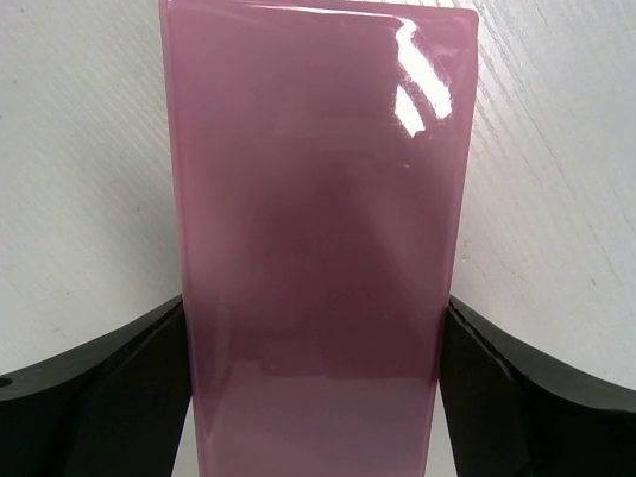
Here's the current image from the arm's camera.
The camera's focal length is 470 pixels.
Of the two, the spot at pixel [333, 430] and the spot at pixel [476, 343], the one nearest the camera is the spot at pixel [476, 343].
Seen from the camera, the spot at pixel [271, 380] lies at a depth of 13.2 cm.
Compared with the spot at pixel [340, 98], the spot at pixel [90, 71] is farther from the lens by 7.1 cm.
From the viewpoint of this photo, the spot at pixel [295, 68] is 10.5 cm away.
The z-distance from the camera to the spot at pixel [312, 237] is 11.9 cm.
